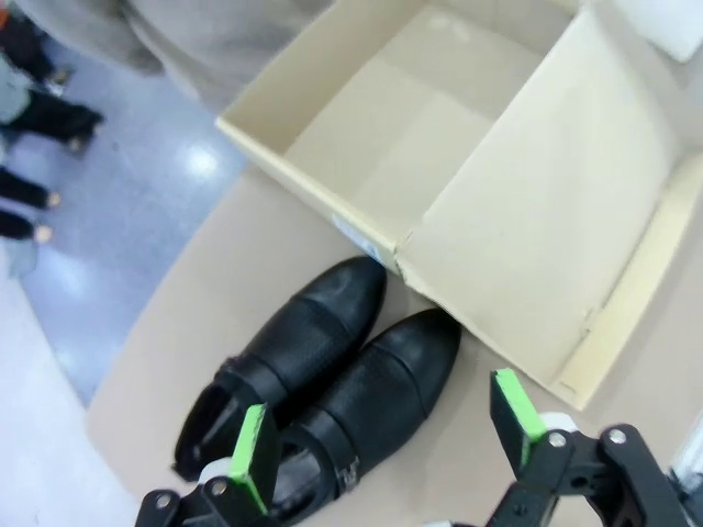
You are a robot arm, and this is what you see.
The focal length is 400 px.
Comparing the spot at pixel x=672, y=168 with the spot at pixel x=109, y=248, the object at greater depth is the spot at pixel x=109, y=248.
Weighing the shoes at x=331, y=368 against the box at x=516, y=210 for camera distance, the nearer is the box.
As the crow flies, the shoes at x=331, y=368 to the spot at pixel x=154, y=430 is 26.4 cm.
